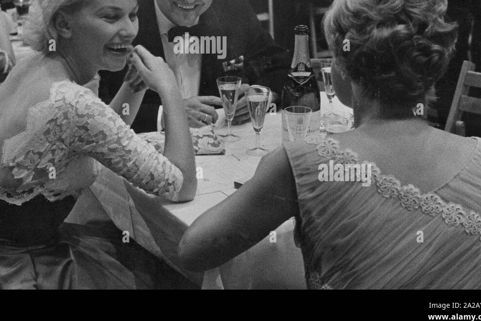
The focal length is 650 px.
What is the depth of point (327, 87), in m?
2.078
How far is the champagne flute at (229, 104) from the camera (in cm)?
201.8
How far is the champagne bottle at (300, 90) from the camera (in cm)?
212.1
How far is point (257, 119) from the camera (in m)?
1.934
